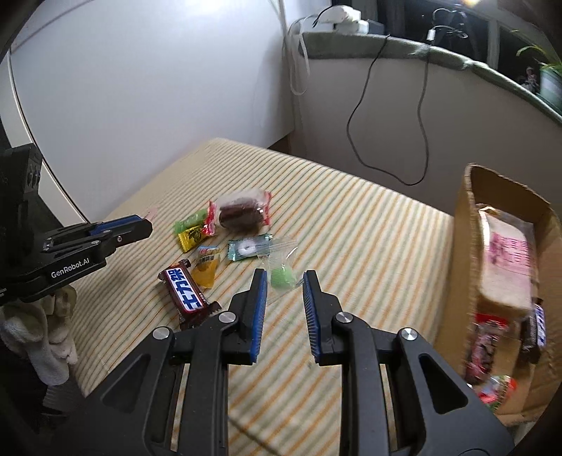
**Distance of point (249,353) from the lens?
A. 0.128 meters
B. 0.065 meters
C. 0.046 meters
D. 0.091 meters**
B

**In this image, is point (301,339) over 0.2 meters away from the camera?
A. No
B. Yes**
A

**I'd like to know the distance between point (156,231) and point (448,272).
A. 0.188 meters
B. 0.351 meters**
B

